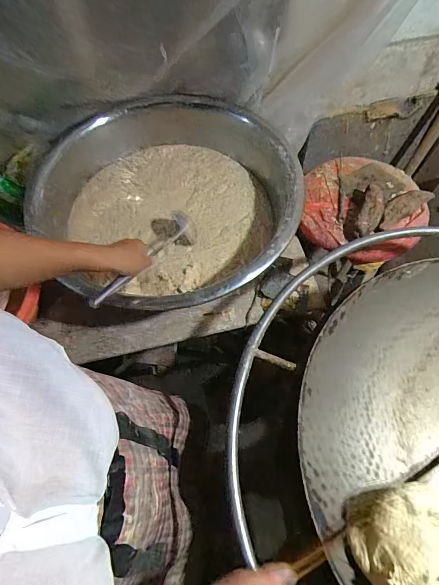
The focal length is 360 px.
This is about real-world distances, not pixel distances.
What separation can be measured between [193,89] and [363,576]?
1.02 metres

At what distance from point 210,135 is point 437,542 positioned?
931 millimetres

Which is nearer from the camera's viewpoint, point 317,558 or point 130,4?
point 317,558

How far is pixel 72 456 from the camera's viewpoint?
0.885 feet

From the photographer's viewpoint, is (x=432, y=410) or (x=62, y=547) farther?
(x=432, y=410)

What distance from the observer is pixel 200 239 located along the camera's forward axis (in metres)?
0.84

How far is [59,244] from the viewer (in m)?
0.52

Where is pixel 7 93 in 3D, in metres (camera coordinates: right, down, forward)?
(-0.491, -0.461, 0.833)

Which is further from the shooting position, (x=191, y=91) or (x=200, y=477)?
(x=200, y=477)

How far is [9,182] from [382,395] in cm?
87.5

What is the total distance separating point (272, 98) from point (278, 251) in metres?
0.46

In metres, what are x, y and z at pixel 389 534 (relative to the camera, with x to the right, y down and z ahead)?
(0.199, 0.283, 0.421)

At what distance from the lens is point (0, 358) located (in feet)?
0.84

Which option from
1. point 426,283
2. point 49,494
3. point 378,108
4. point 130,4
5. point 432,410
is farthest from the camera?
point 378,108

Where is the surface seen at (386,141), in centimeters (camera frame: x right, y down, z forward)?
(53.4, -48.4, 115.0)

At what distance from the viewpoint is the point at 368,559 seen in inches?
17.06

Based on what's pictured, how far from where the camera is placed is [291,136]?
91.8cm

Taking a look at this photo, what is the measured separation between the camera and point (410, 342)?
1.883 feet

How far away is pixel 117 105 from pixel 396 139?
85.6cm

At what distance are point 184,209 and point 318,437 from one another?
60.3cm

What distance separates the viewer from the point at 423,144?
1140mm

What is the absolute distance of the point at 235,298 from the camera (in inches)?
33.68

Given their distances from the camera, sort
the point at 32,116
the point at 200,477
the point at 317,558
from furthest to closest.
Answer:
the point at 200,477 > the point at 32,116 > the point at 317,558
